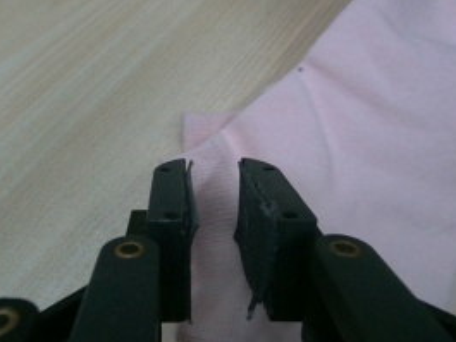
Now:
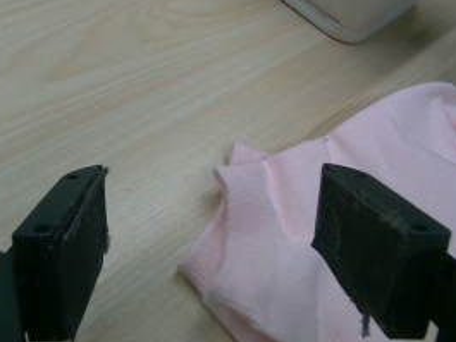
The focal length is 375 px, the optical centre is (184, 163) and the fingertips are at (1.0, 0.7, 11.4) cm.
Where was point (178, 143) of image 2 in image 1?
[116, 122]
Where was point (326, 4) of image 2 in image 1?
out of view
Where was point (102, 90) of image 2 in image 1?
[16, 82]
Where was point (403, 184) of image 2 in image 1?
[414, 101]
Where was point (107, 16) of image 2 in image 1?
out of view
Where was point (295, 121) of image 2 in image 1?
[256, 48]
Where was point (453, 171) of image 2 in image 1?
out of view
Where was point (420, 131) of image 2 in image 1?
[424, 17]
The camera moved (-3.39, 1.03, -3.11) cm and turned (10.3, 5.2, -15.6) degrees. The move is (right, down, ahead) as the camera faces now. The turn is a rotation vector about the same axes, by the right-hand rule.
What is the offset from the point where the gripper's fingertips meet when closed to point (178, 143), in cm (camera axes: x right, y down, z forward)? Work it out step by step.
Match in image 1: (116, 122)
Lens distortion: small
Without the rotation = (116, 122) rotated by (-10.3, -5.2, 15.6) degrees = (86, 167)
Parallax in x = 86 - 178 = -92 px
Pixels from centre = 86 - 184 = -98 px
Depth = (focal length × move right - pixels from centre × move ahead) / parallax = (375 × (-3.39) - (-98) × (-3.11)) / (-92) = (-1271.25 - 304.78) / (-92) = -1576.03 / (-92) = 17.1 cm
Right of the camera = (x - centre x) × depth / focal length = (178 - 184) × 17.1 / 375 = -0.3 cm
Down from the camera = (y - centre y) × depth / focal length = (143 - 163) × 17.1 / 375 = -0.9 cm
From the fingertips = (right, down, depth) - fingertips = (-0.3, -0.9, 17.1) - (1.0, 0.7, 11.4) = (-1.3, -1.6, 5.7) cm
Would the fingertips close on that exact spot? no
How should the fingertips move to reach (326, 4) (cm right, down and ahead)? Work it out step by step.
Match in image 1: out of view, so can't triangulate
Depth by eye ≈ 22.7 cm
Right of the camera = (x - centre x) × depth / focal length = (326 - 184) × 22.7 / 375 = 8.6 cm
Down from the camera = (y - centre y) × depth / focal length = (4 - 163) × 22.7 / 375 = -9.6 cm
From the fingertips = (right, down, depth) - fingertips = (8.6, -9.6, 22.7) - (1.0, 0.7, 11.4) = (7.6, -10.3, 11.3) cm
Would the fingertips close on that exact spot? no
